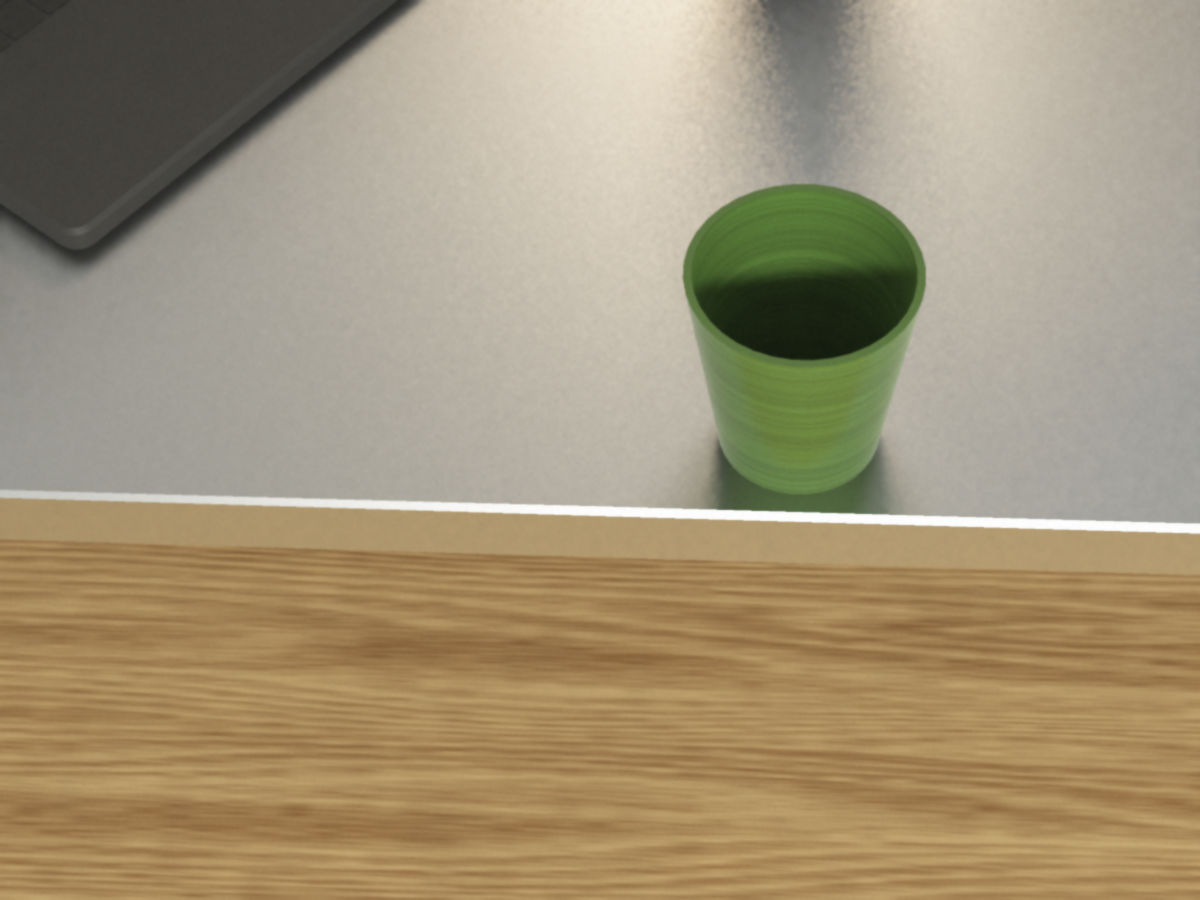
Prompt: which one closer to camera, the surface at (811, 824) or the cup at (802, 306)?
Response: the cup at (802, 306)

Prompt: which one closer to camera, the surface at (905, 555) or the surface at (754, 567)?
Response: the surface at (905, 555)

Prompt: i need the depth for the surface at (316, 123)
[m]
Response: 1.30 meters

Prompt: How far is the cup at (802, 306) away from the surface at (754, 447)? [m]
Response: 0.06 meters

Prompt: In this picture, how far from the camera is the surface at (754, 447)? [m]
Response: 1.16 meters

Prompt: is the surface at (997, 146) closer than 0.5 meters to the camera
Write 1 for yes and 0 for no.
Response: 0

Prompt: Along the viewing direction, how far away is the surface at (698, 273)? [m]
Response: 1.14 meters

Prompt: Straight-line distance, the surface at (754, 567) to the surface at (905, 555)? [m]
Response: 1.05 meters

